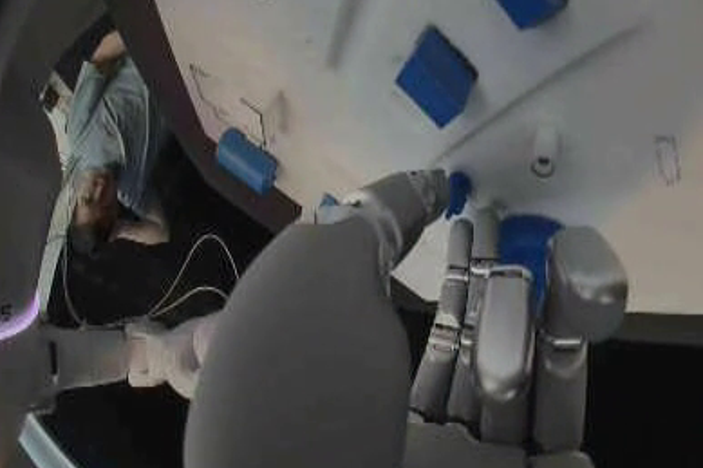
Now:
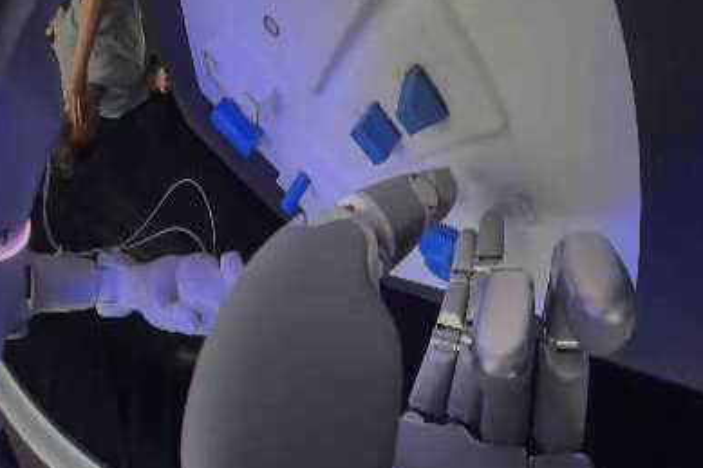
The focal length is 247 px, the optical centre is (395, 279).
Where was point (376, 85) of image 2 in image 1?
[428, 0]
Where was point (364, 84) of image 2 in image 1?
[406, 8]
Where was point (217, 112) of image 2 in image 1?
[222, 149]
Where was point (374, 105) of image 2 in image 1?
[430, 30]
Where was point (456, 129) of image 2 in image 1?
[573, 32]
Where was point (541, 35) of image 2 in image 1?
out of view
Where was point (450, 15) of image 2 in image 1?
out of view
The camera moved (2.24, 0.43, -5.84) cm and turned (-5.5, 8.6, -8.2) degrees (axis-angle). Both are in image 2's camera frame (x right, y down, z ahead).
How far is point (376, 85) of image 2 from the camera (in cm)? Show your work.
Match in image 1: (428, 0)
Lens distortion: too large to triangulate
Depth: about 11.0 cm
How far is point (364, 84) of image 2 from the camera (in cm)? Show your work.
Match in image 1: (406, 8)
Lens distortion: too large to triangulate
Depth: about 11.5 cm
